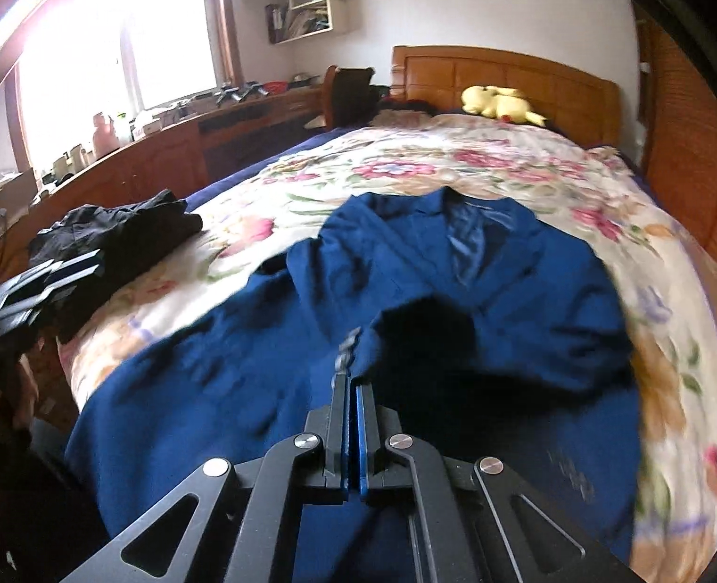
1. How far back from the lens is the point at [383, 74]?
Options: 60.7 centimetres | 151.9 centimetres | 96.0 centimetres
151.9 centimetres
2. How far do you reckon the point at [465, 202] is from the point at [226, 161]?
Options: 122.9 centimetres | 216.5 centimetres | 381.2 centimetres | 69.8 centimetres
122.9 centimetres
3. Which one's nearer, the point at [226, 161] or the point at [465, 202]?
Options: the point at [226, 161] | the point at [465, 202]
the point at [465, 202]
